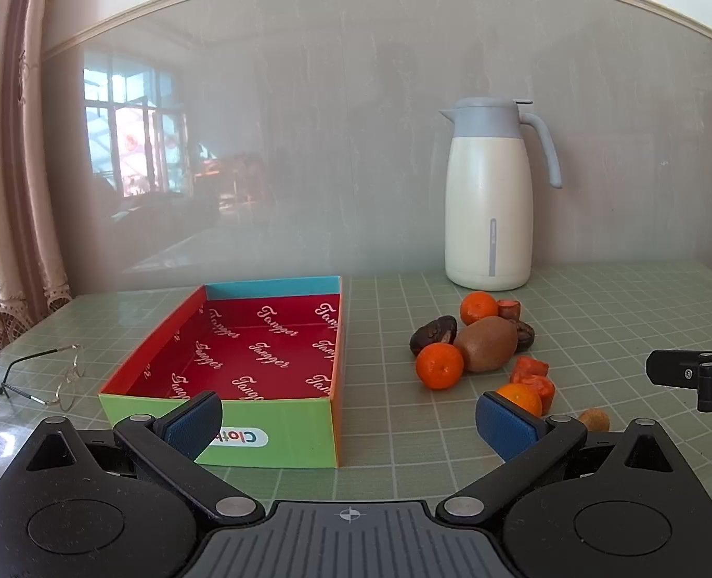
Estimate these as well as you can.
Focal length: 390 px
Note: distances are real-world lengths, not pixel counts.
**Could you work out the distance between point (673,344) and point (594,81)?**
~18.1 inches

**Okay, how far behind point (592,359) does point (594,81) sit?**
~7.4 inches

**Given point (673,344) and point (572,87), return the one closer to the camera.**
point (673,344)

